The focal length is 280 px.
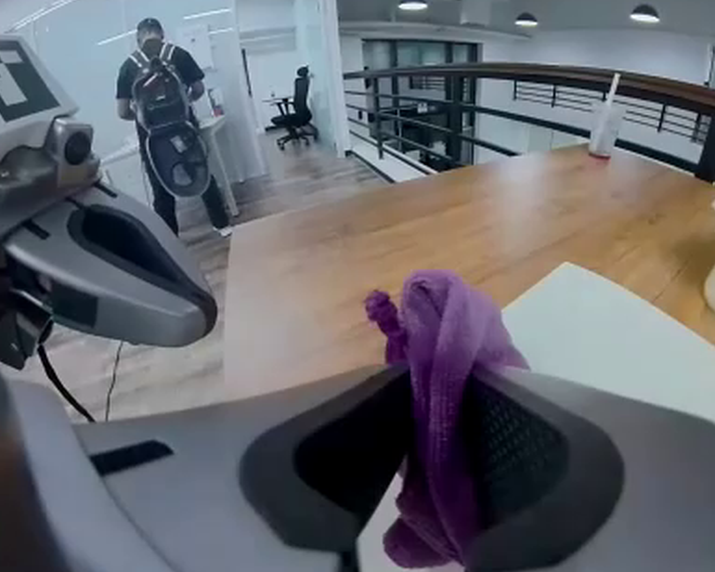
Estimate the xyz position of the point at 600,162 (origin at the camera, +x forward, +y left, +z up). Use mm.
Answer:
(468, -583, 288)

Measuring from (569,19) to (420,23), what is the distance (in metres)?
3.00

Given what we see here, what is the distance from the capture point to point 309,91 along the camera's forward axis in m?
3.81

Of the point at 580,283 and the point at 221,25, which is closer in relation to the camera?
the point at 580,283

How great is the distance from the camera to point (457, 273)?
293mm

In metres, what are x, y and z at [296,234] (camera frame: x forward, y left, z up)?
(0.417, 0.091, 0.073)

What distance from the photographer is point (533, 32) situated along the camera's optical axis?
3656mm

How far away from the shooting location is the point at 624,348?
0.12 metres

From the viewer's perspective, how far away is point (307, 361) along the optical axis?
253 mm

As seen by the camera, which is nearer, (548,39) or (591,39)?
(591,39)

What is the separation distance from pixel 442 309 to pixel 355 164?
3.35 m

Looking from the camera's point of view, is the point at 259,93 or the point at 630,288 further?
the point at 259,93

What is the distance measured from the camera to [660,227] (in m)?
0.26

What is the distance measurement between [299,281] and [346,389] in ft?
0.83

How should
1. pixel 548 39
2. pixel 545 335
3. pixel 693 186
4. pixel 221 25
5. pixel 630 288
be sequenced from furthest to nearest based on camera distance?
pixel 548 39 > pixel 221 25 > pixel 693 186 > pixel 630 288 > pixel 545 335

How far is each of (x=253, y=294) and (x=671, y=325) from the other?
1.284ft

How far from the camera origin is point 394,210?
0.42 m

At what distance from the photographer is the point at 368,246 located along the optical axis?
36.6 cm

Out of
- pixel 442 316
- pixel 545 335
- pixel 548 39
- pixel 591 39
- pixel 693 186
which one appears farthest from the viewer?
pixel 548 39

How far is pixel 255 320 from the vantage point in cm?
30.2

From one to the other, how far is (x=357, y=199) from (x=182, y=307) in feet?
1.25

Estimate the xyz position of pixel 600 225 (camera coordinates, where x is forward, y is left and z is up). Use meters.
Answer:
(0.300, -0.347, 0.076)

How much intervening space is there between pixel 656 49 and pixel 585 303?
6.24 meters
